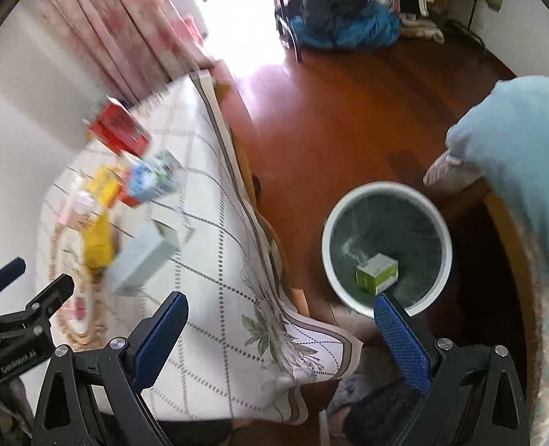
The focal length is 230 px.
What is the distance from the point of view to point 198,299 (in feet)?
0.739

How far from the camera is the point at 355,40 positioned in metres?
0.790

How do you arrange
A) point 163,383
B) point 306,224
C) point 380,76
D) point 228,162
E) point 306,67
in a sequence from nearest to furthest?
point 163,383 → point 228,162 → point 306,224 → point 380,76 → point 306,67

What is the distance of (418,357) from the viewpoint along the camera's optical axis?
0.192 ft

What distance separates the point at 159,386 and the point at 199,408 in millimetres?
59

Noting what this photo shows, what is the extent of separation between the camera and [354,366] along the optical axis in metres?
0.298

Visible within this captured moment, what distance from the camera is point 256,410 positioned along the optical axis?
0.177 meters

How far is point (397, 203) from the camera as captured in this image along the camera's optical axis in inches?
16.12

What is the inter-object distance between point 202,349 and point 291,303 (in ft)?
0.885

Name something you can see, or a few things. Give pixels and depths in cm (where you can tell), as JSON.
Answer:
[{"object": "blue bag", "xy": [342, 23]}, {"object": "light blue cover", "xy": [525, 169]}, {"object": "white bin", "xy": [387, 251], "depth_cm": 54.2}, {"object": "checked tablecloth", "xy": [267, 304]}]

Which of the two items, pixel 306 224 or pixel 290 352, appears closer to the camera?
pixel 290 352

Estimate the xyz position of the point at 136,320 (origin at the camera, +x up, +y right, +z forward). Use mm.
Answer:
(-121, -174, 232)

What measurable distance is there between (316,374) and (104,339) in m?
0.296

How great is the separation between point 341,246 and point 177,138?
0.432 meters

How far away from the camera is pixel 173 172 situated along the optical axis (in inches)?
10.66

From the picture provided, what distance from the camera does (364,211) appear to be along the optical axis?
44.8 cm

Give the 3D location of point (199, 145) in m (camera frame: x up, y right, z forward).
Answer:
(0.108, -0.105, 0.298)

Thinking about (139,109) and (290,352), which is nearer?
(290,352)
